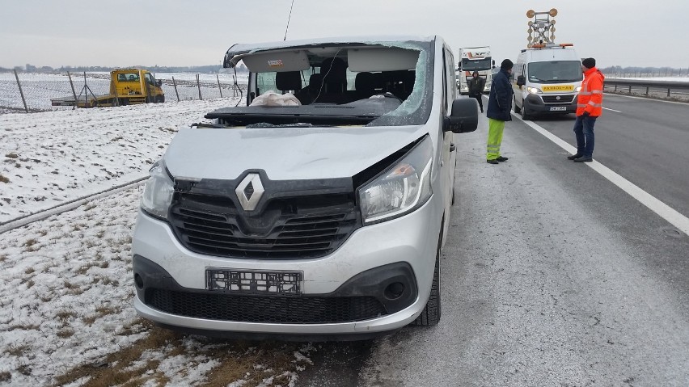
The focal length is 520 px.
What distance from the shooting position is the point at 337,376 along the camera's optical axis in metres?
2.73

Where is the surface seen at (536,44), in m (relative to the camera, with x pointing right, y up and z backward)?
(7.89, 6.11, -21.16)

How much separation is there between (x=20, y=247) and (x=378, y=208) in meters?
4.22

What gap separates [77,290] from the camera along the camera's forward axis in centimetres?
396

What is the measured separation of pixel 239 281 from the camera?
2.56 meters

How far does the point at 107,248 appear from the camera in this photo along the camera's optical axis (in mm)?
4930

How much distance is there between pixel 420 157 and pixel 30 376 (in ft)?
8.08

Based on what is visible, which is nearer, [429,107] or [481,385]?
[481,385]

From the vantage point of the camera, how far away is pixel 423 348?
301cm

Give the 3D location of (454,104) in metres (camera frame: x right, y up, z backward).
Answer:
(0.79, 0.63, -3.68)

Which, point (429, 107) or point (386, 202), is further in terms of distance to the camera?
point (429, 107)

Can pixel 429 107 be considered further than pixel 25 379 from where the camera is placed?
Yes

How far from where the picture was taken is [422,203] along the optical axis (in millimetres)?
2713

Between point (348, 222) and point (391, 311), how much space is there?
50 centimetres

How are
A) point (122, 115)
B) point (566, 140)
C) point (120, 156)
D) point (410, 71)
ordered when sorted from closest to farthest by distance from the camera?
point (410, 71) < point (120, 156) < point (566, 140) < point (122, 115)

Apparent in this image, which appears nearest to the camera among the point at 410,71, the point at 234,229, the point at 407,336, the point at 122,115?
the point at 234,229

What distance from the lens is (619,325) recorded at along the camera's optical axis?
3158mm

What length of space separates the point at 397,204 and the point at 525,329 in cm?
125

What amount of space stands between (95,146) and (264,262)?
8.42 metres

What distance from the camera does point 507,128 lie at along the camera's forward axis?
14.9 meters

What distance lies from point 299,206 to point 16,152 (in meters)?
7.94

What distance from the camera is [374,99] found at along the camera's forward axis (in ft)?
13.0

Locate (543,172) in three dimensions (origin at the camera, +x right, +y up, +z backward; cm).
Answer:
(316, 33, -816)
